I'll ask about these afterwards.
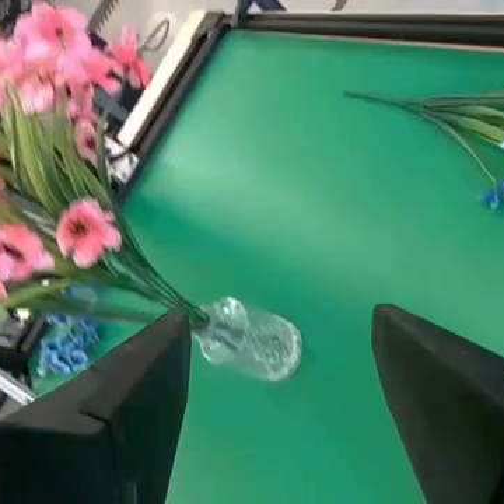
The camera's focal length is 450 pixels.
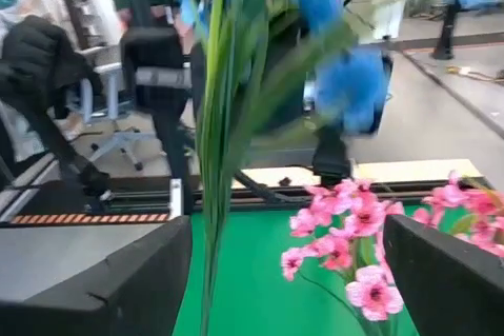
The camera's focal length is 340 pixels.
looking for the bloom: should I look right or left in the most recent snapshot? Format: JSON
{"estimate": "right"}
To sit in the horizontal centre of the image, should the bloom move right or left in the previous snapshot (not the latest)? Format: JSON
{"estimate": "right"}
